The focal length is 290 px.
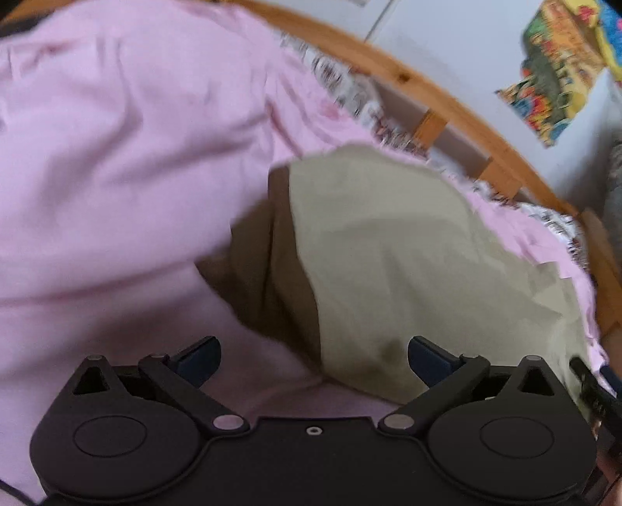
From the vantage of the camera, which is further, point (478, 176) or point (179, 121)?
point (478, 176)

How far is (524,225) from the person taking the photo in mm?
475

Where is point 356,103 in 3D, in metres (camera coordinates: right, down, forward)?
(0.071, -0.285, 0.444)

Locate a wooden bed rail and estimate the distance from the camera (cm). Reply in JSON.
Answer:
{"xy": [428, 90], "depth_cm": 45.8}

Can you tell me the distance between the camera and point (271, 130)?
293mm

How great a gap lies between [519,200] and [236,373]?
0.724 metres

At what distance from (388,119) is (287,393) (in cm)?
52.3

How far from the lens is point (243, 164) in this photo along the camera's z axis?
248mm

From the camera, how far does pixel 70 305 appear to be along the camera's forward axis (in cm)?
9.8

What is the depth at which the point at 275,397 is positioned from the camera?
0.146 meters

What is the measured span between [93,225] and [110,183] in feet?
0.103

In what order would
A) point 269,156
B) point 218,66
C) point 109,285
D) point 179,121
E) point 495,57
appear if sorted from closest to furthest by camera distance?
point 109,285 → point 179,121 → point 218,66 → point 269,156 → point 495,57

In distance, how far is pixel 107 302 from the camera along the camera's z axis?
4.56 inches

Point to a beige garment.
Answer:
(389,253)

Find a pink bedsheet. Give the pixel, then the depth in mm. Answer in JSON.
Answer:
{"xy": [117, 156], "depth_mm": 136}

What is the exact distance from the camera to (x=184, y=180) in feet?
0.604

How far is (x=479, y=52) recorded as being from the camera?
0.422 meters

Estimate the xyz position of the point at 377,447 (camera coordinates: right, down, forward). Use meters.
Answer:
(0.013, 0.037, 0.052)

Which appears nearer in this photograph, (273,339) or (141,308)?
(141,308)

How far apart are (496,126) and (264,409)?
717 mm
